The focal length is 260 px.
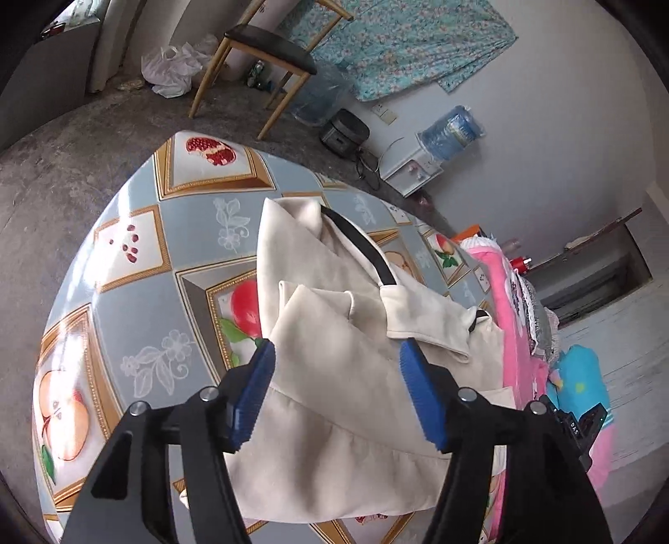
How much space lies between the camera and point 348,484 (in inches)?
6.02

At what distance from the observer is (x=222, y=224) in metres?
0.219

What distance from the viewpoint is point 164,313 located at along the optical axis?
15.7 centimetres

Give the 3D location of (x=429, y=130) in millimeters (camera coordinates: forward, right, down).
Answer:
(1384, 615, -979)

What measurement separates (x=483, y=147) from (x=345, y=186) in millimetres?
1729

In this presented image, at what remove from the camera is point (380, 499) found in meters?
0.156

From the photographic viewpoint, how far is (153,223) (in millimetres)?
175

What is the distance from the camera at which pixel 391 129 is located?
1.510m

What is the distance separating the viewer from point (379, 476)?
0.554ft

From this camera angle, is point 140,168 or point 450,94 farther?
point 450,94

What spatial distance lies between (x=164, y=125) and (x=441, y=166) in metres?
1.623

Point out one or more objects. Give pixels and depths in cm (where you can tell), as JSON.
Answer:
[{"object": "fruit-patterned tablecloth", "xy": [137, 251], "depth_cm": 16.0}, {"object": "rice cooker", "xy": [345, 132], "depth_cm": 124.1}, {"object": "white plastic bag", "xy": [171, 68]}, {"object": "black inner collar band", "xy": [363, 251]}, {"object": "wooden chair", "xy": [267, 55]}, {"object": "cream garment", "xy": [342, 368], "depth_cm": 19.8}]

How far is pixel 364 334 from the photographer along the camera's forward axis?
244 millimetres

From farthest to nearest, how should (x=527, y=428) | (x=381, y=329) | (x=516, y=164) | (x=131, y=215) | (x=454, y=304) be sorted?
(x=516, y=164) → (x=454, y=304) → (x=381, y=329) → (x=131, y=215) → (x=527, y=428)

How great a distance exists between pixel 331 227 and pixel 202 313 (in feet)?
0.536

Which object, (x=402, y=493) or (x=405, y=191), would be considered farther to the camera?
(x=405, y=191)

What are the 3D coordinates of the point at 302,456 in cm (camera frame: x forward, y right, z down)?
(14.9, -2.2, 12.2)

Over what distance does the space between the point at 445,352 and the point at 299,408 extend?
0.825 feet
